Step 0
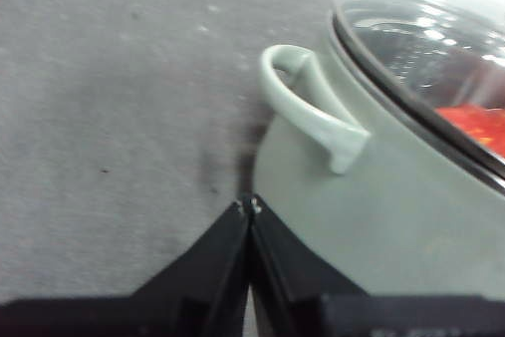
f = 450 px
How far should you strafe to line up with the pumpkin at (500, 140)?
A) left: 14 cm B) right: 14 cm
B)

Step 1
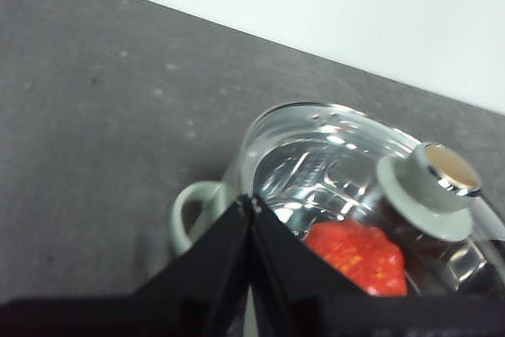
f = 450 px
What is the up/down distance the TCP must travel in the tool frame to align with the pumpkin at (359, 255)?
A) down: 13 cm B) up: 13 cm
A)

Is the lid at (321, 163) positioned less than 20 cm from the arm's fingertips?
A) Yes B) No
B)

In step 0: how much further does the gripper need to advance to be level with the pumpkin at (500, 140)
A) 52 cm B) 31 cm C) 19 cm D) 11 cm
D)

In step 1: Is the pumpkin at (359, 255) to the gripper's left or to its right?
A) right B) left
A)

